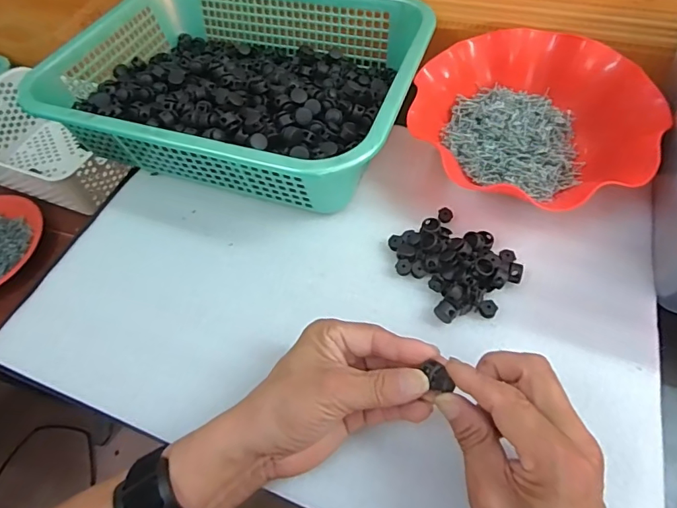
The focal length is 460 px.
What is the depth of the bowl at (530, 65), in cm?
47.3
